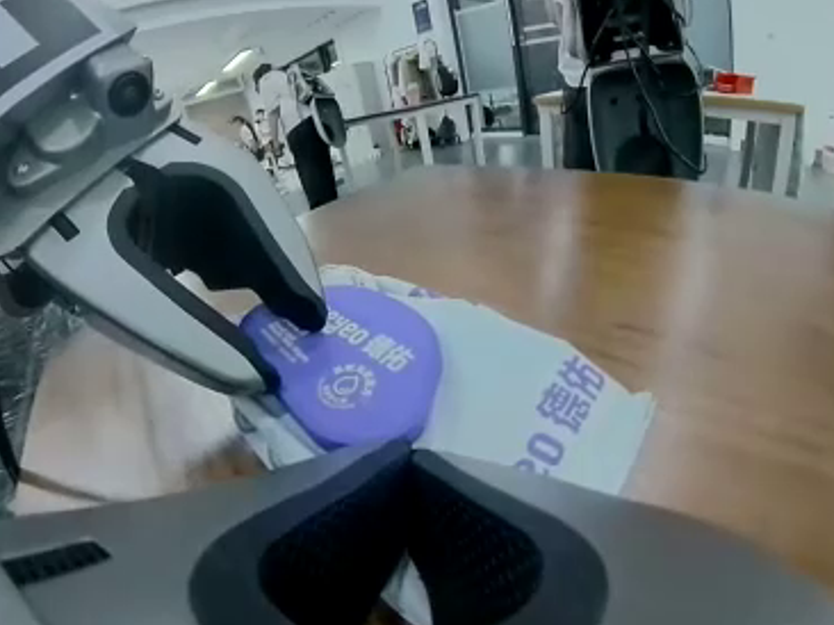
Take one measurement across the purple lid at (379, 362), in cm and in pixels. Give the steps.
Physical size ~ 6.5 cm
Endpoints: (277, 391), (439, 346)
Apparent size = sqrt((439 - 277)**2 + (391 - 346)**2) = 168 px
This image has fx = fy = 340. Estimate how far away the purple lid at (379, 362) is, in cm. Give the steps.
Depth = focal length * physical size / apparent size = 340 * 6.5 / 168 = 13.2 cm
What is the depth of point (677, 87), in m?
0.678
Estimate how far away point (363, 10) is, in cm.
405.7
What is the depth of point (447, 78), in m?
3.922
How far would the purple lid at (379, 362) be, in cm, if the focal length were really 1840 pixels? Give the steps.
Depth = focal length * physical size / apparent size = 1840 * 6.5 / 168 = 71.2 cm
